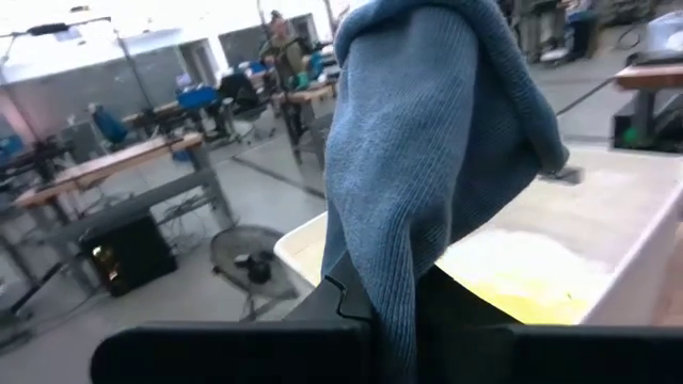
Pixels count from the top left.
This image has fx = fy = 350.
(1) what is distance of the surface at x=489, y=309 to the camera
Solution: 0.06 m
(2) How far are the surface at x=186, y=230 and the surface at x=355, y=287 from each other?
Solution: 3.34 m
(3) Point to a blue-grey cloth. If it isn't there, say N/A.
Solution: x=428, y=160
